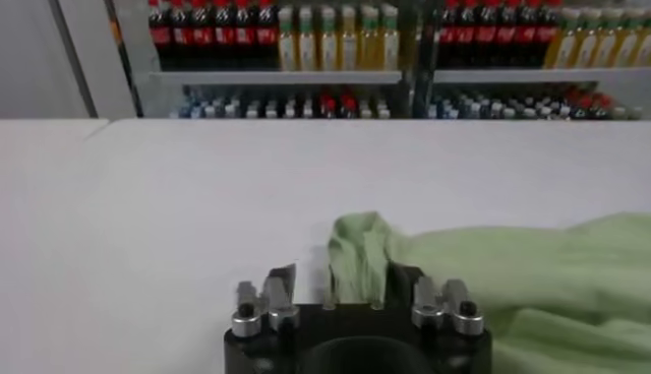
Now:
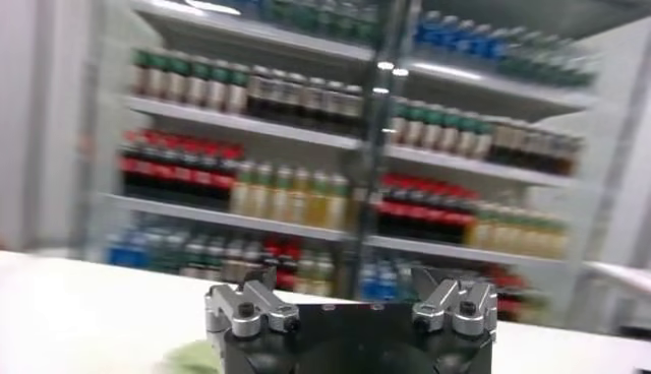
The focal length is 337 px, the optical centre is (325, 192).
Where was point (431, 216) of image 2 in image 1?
[504, 37]
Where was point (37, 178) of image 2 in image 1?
[81, 75]
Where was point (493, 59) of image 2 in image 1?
out of view
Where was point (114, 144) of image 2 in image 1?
[139, 15]
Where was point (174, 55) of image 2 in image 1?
out of view
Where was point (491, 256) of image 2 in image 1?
[575, 74]
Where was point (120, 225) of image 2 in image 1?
[173, 102]
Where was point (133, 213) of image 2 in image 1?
[183, 88]
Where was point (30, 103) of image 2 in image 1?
out of view
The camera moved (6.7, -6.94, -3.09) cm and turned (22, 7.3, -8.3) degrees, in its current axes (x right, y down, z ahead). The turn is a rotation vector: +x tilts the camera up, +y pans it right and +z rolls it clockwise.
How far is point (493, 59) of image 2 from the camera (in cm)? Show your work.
Match in image 1: out of view, so can't triangulate
Depth ≈ 136.9 cm
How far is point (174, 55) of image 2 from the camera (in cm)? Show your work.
Match in image 1: out of view, so can't triangulate
Depth ≈ 121.2 cm
